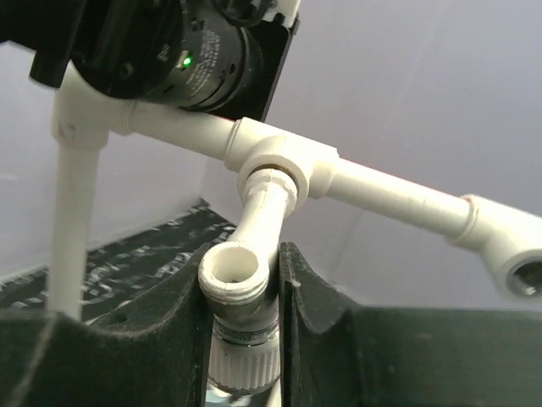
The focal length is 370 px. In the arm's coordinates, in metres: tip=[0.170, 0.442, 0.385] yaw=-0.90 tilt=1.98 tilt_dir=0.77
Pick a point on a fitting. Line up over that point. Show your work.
Fitting: at (521, 243)
Going straight down, the gripper lands at: (247, 250)
Error right in the picture ≈ 0.146 m
Error up in the picture ≈ 0.038 m
Picture right, in the arm's axes = (cos(yaw), sin(yaw)) = (cos(-0.90), sin(-0.90)) = (0.622, -0.783)
Picture up, in the arm's axes = (-sin(yaw), cos(yaw)) = (0.783, 0.622)
Move = error right * picture right + error up * picture up = 0.146 * (0.622, -0.783) + 0.038 * (0.783, 0.622) = (0.121, -0.091) m
Goal = tip + move = (0.170, 0.442) + (0.121, -0.091) = (0.291, 0.351) m
Distance to move = sqrt(0.121^2 + (-0.091)^2) = 0.151 m
Lined up before the move (within 0.02 m)? 0.151 >= 0.02, so no
